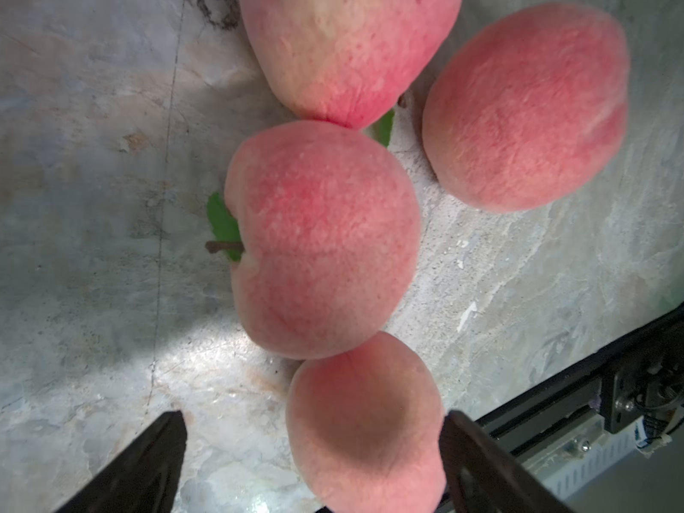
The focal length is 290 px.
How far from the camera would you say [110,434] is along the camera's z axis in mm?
124

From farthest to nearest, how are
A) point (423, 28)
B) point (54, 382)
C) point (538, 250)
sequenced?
point (538, 250)
point (54, 382)
point (423, 28)

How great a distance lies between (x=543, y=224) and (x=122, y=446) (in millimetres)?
287

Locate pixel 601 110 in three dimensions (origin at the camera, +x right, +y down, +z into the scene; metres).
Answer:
(0.094, -0.050, 0.117)

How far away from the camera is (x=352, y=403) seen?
11.3 cm

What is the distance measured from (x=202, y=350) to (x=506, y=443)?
0.814ft

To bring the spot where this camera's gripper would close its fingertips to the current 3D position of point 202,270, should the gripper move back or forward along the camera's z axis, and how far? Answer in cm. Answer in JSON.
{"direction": "forward", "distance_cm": 3.6}

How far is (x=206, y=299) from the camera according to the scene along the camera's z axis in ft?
0.434

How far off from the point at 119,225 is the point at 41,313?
0.152 feet

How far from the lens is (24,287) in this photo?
101 millimetres

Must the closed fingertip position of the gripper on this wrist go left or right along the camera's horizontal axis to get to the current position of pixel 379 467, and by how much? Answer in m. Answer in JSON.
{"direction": "right", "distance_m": 0.024}

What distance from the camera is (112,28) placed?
10.2 cm

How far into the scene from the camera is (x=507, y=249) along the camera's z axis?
8.31 inches

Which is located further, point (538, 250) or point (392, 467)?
point (538, 250)

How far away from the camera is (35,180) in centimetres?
9.8

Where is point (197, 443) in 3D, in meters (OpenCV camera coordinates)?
(-0.078, 0.093, 0.144)

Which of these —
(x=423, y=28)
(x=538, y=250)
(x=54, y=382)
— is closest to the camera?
(x=423, y=28)

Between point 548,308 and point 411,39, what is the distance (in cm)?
22.8

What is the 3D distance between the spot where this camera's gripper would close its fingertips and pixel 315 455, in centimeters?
2.6

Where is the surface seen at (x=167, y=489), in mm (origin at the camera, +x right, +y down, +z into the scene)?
(-51, 64, 78)

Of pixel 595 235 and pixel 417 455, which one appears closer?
pixel 417 455

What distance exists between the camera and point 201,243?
0.127 meters

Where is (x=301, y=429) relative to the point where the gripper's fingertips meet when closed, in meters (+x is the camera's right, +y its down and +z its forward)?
(-0.007, 0.015, 0.023)

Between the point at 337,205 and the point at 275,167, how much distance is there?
0.065ft

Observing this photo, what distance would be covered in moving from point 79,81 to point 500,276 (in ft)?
0.817

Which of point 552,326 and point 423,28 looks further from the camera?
point 552,326

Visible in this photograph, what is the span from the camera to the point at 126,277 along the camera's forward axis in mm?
116
